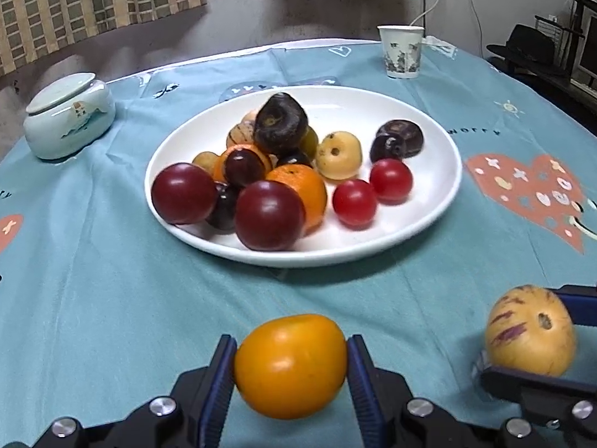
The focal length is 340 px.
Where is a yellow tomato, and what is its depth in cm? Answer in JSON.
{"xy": [291, 363], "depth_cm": 10.0}
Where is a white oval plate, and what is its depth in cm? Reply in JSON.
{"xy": [334, 108], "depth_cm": 33.6}
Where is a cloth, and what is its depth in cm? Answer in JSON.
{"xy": [101, 305], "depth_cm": 20.0}
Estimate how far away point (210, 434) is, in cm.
7.6
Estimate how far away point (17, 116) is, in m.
0.860
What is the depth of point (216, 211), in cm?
21.8
